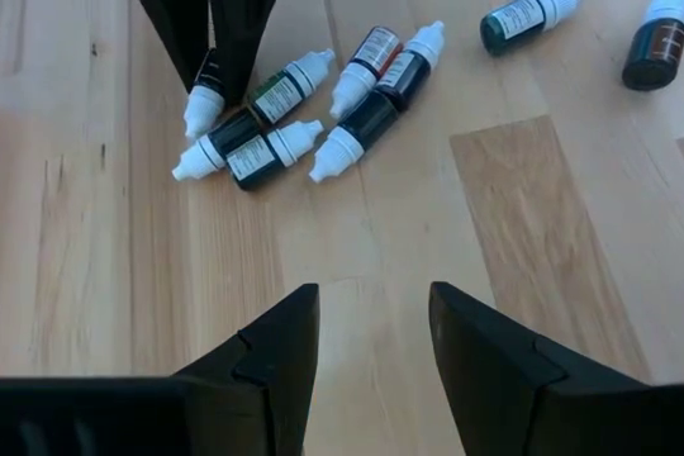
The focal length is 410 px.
**Question:** left/right + up/down from the gripper axis to the white cap located at column 341, row 151
I need it in cm.
**Answer:** 1.0 left, 2.7 up

**Question:** Quick check: fingertips to the small vial located at column 380, row 46, along the approach axis, how far (cm)? Number only.
**Answer:** 11.4

**Question:** Based on the wrist camera image, which vertical direction must the end effector shift to point directly at the small vial located at column 380, row 46?
**Answer:** up

**Question:** How far forward must the end effector still travel before its fingertips draw even with the white cap located at column 341, row 151 (cm)? Number only.
**Answer:** 8.9

**Question:** what sideways move puts the gripper in line with the small vial located at column 380, row 46 (cm)?
**Answer:** 0.9 right

